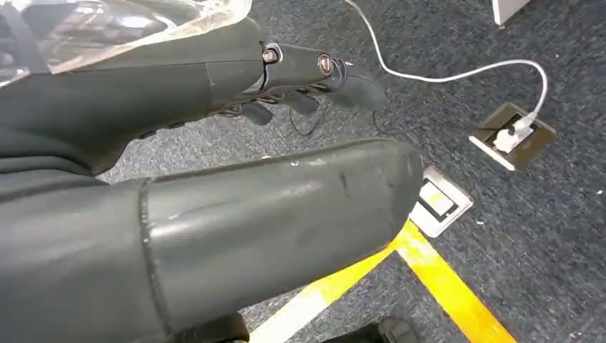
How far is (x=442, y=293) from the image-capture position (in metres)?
0.57

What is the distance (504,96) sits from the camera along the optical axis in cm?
66.3

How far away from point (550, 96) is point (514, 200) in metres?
0.24

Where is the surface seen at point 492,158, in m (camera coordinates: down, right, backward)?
(-0.029, 0.379, -0.625)

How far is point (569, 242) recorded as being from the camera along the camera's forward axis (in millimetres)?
535

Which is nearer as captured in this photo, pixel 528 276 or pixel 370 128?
pixel 528 276

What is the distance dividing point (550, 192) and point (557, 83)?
0.804ft

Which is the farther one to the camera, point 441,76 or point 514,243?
point 441,76

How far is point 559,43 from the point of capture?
664mm

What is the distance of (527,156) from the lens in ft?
1.98

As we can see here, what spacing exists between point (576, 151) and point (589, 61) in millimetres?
209

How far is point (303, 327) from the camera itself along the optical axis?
2.058 feet

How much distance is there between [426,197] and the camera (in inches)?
25.29

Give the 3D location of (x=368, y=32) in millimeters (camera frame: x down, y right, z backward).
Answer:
(-396, 169, -858)

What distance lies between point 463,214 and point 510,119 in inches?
8.96

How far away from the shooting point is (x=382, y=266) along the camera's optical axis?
623 millimetres

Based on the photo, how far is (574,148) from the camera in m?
0.58

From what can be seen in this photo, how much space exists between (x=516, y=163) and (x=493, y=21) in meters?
0.38

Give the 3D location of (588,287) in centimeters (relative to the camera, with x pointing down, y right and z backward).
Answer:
(19.1, 46.8, -50.6)

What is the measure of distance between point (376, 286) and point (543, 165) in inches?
15.87
